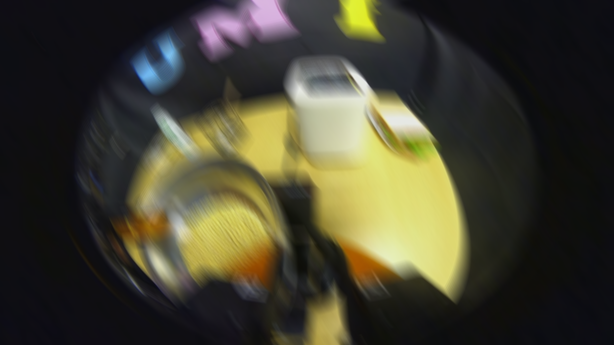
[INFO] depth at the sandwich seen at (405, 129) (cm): 24.6
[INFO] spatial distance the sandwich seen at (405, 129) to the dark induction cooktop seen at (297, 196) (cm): 24.9
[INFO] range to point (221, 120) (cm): 30.1
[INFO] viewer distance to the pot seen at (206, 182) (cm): 20.1
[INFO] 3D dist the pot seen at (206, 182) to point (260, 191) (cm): 11.1
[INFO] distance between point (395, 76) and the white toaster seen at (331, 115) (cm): 58.9
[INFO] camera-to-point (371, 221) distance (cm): 22.3
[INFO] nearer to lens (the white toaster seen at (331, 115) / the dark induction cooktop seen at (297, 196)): white toaster
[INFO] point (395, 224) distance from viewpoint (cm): 21.0
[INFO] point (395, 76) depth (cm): 45.1
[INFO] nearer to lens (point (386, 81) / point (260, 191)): point (260, 191)
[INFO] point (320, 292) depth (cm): 8.5
